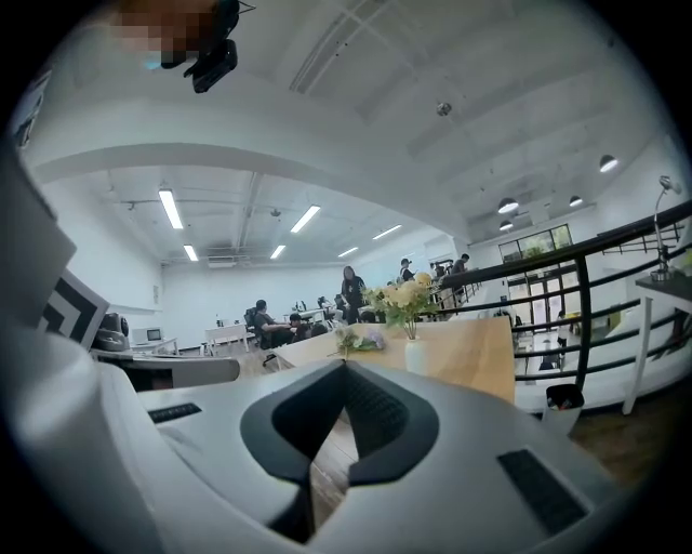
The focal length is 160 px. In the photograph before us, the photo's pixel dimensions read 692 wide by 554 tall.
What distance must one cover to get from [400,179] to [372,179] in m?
0.796

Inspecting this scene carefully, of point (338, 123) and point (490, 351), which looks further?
point (338, 123)

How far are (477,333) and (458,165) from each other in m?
4.321

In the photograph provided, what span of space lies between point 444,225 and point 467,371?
373.2cm

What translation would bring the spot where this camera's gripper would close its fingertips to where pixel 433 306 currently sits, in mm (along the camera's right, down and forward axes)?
(257, 34, 329)

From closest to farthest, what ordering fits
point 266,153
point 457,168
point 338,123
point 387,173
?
point 266,153
point 338,123
point 387,173
point 457,168

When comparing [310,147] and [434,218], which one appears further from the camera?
[434,218]

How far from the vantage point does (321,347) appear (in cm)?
90.2

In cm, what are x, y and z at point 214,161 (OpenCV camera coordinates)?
(-91.0, -79.6, 81.6)

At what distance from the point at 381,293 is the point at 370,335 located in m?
0.335

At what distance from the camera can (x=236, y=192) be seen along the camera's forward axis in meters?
2.599

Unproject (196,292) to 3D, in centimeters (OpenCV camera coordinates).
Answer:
(-479.1, 52.3, 417.0)

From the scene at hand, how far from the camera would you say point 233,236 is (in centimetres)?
416.9

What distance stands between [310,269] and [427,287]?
6053 mm

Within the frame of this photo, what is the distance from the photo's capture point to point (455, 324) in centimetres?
78.5

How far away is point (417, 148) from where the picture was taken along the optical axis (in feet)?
8.533

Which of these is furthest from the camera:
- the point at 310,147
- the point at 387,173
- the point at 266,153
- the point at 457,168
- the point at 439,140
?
the point at 457,168

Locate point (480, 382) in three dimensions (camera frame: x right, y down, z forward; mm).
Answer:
(327, 257, 289)

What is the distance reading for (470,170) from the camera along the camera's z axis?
3117 mm

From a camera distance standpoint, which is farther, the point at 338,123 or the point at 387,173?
the point at 387,173

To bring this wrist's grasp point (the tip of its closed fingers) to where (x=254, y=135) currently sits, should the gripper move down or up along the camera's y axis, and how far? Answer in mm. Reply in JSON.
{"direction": "up", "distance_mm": 1069}

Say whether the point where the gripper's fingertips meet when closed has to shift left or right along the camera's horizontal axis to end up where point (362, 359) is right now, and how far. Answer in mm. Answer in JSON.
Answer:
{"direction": "right", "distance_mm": 78}

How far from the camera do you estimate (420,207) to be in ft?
7.956

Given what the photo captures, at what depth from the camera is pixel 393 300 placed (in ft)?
1.536

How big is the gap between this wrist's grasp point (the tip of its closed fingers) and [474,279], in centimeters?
112.3

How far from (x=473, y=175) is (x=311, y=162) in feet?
14.902

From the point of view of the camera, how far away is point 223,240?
420.9cm
